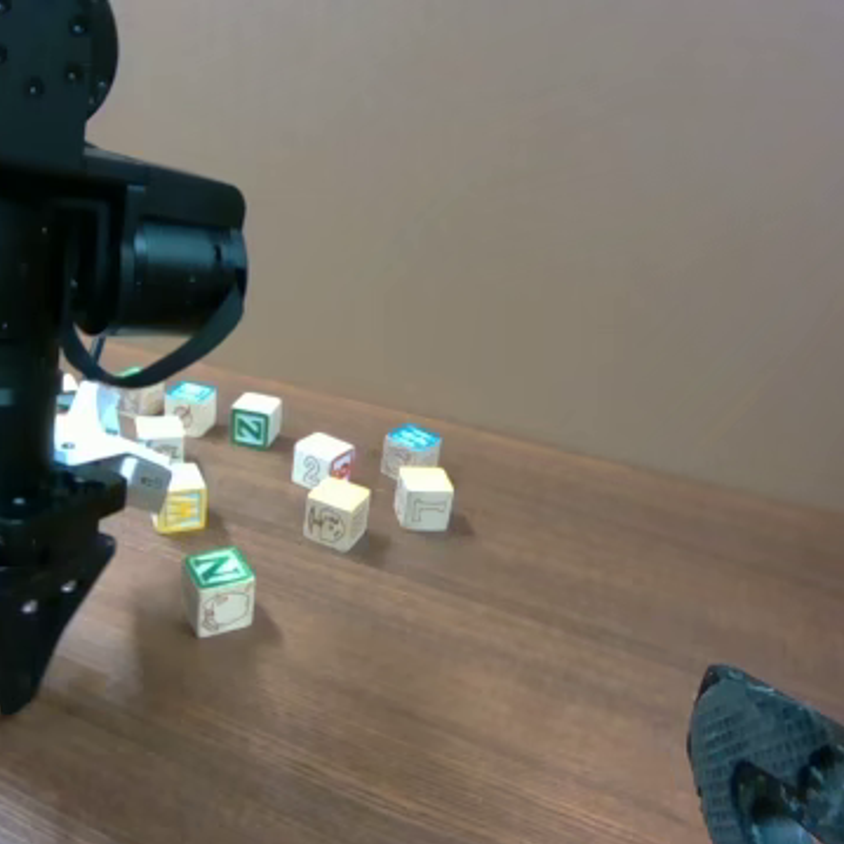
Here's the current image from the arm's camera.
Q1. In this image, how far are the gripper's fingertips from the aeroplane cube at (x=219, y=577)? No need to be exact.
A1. About 29 centimetres

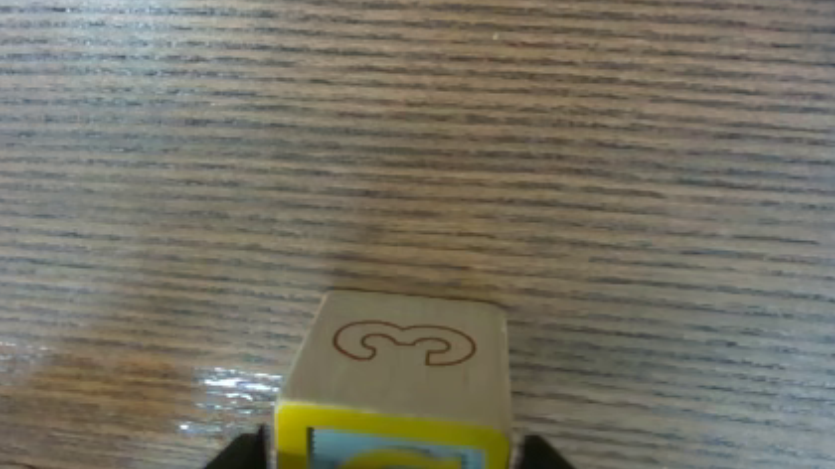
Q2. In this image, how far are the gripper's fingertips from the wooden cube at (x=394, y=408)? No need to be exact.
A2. About 2 centimetres

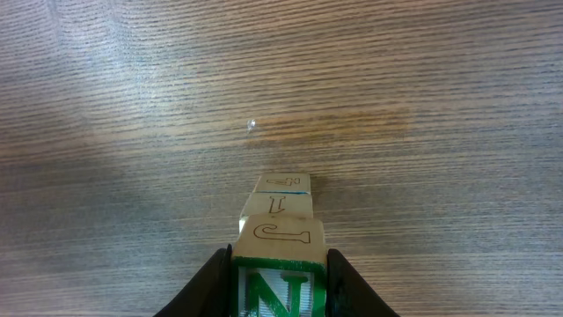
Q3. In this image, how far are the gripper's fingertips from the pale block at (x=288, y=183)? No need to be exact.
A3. About 6 centimetres

